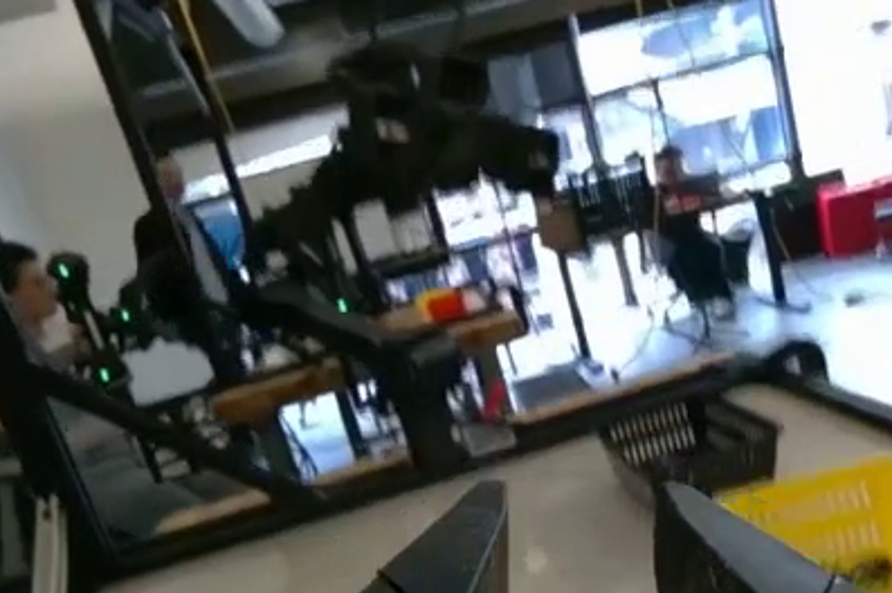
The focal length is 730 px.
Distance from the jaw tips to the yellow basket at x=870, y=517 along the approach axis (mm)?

281 mm.

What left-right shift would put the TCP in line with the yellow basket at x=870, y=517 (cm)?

19.2 cm to the right.

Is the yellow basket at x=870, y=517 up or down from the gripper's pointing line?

Down.

